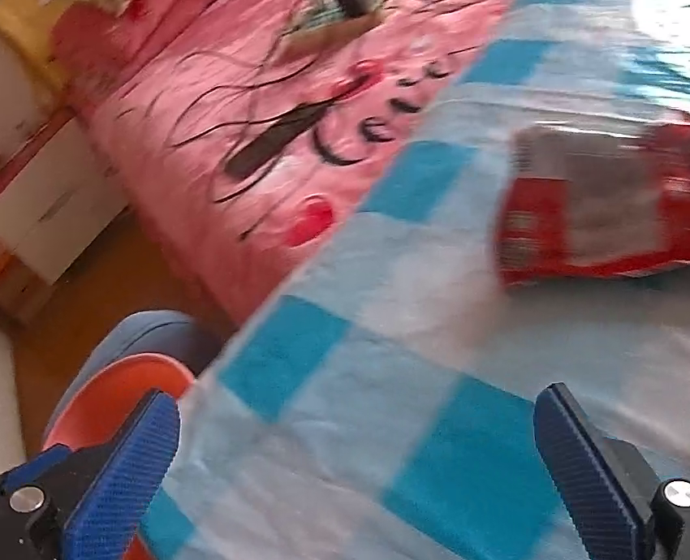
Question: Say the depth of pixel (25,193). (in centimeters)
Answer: 148.1 cm.

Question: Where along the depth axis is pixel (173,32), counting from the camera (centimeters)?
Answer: 135.7 cm.

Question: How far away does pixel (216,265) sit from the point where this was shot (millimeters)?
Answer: 522 mm.

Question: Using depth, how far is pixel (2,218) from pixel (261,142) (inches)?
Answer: 55.9 in.

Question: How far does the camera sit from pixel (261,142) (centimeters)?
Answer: 58.4 cm.

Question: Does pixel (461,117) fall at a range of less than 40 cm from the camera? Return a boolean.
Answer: True

